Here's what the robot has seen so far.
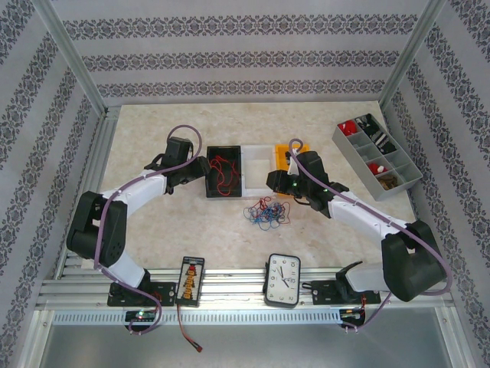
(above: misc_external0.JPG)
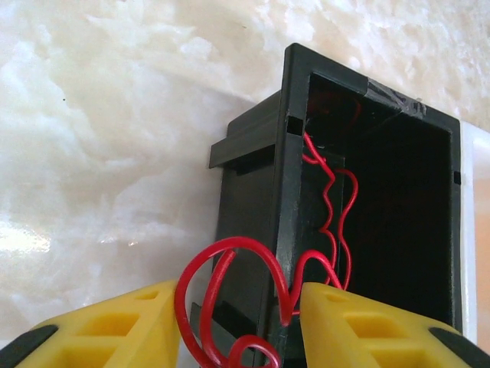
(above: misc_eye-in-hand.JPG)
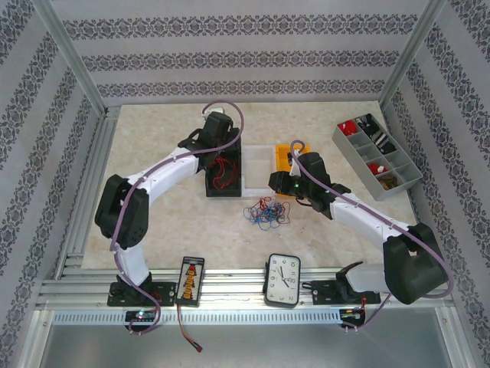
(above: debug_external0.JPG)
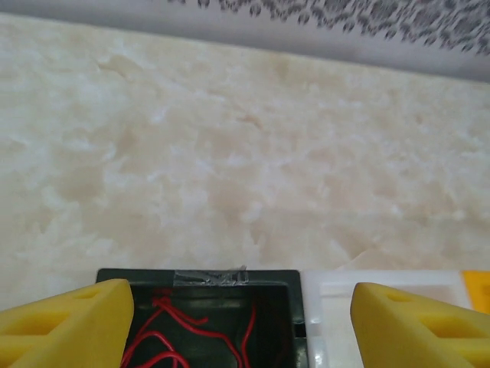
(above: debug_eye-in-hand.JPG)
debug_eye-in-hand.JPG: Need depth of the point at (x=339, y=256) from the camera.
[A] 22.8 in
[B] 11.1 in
B
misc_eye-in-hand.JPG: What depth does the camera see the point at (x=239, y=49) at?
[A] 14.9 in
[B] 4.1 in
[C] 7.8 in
C
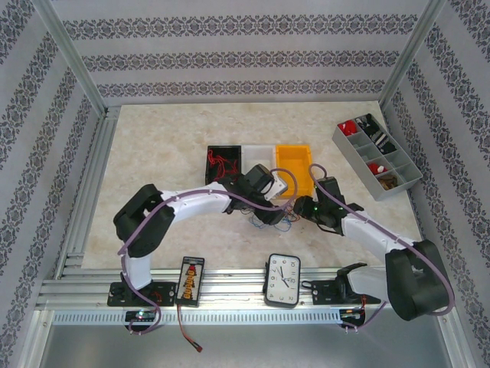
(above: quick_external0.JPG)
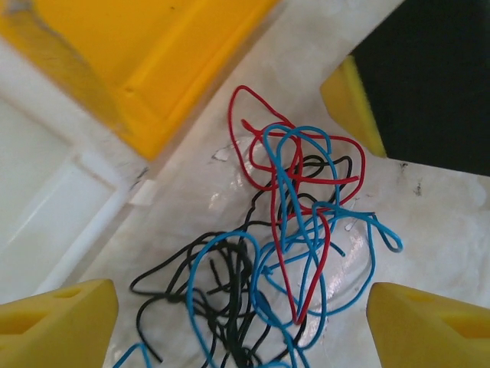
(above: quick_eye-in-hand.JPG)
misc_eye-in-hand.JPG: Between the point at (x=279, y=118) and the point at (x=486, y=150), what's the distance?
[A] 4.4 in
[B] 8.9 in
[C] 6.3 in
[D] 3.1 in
C
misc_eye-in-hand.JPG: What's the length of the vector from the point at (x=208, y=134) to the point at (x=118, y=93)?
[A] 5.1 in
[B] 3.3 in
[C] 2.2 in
C
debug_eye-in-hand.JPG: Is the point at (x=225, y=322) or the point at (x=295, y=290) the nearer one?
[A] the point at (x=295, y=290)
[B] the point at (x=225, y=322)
A
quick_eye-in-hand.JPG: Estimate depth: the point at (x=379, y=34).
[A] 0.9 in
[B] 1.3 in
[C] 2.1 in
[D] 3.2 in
D
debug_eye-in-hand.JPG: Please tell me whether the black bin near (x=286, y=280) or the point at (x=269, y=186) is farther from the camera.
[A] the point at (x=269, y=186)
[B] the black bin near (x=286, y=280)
A
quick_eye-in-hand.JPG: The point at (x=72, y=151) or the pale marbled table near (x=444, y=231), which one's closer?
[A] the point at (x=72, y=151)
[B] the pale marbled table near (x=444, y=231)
A
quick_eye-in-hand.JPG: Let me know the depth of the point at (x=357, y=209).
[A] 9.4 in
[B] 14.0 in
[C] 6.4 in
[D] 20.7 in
C
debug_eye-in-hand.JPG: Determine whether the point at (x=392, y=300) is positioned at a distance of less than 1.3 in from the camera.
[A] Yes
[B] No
B
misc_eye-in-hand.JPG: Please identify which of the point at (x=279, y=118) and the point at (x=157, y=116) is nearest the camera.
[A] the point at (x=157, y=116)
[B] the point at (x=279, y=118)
B
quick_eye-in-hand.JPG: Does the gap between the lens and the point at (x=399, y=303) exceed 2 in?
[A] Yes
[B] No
A
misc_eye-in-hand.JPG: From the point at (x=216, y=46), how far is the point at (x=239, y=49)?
0.6 in.
